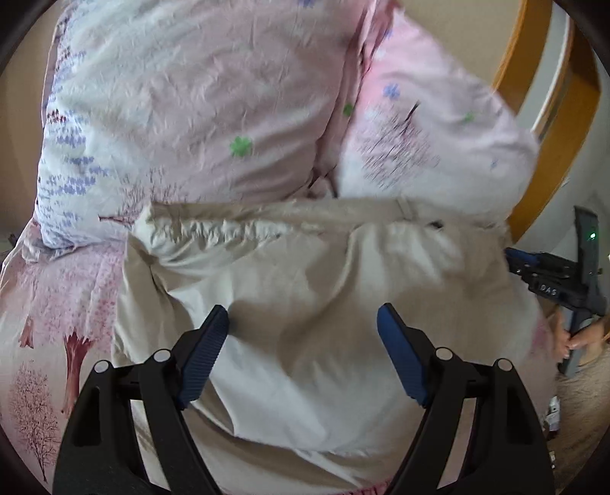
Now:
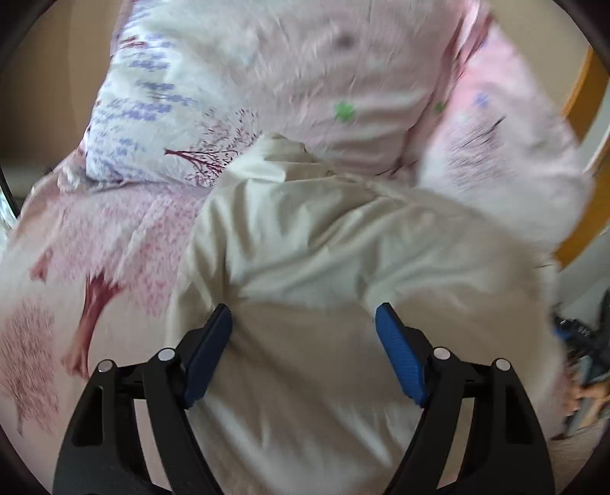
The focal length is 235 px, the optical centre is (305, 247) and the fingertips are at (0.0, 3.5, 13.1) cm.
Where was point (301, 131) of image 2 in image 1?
[203, 177]
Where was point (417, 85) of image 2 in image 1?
[316, 95]
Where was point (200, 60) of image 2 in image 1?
[108, 131]
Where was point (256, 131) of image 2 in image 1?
[165, 187]
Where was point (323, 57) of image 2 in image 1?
[211, 99]
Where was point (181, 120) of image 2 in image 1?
[105, 189]
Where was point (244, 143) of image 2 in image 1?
[158, 199]
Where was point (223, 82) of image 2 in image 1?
[130, 148]
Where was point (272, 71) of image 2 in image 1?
[168, 127]
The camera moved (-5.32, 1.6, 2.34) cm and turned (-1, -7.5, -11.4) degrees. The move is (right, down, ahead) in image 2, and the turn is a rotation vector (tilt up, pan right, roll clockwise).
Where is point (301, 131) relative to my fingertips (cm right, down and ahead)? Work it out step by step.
Match in image 1: (203, 177)
Lens distortion: too large to triangulate
Depth by eye ~ 19.6 cm
Right of the camera ~ -0.4 cm
Down from the camera ~ -10.6 cm
From the fingertips = (right, down, depth) - fingertips = (-0.4, -10.6, 19.6) - (0.0, 3.5, 13.1) = (-0.4, -14.1, 6.5) cm
Between the fingers? no
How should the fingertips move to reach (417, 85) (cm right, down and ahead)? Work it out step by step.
Match in image 1: (316, 95)
Lens distortion: too large to triangulate
Depth by eye ~ 20.1 cm
Right of the camera ~ 13.0 cm
Down from the camera ~ -18.8 cm
From the fingertips = (right, down, depth) - fingertips = (13.0, -18.8, 20.1) - (0.0, 3.5, 13.1) = (13.0, -22.3, 7.0) cm
Between the fingers? no
